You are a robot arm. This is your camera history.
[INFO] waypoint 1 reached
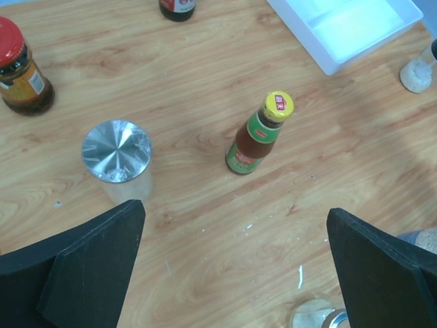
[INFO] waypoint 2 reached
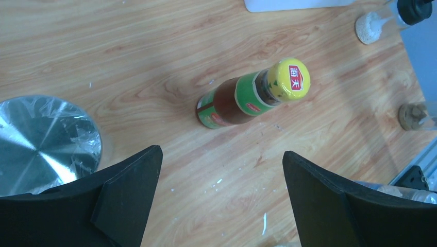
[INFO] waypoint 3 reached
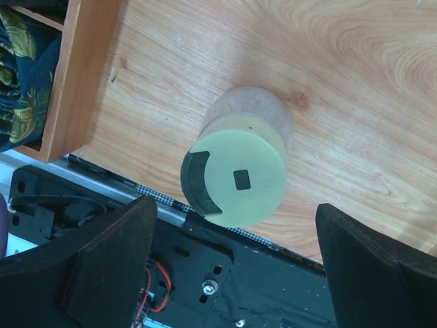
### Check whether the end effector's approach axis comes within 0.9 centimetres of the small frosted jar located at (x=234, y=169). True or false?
false

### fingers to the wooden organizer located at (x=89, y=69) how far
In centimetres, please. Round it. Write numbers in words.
fifteen centimetres

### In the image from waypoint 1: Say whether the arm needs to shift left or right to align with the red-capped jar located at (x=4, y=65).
left

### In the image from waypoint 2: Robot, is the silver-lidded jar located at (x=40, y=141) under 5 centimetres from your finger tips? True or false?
false

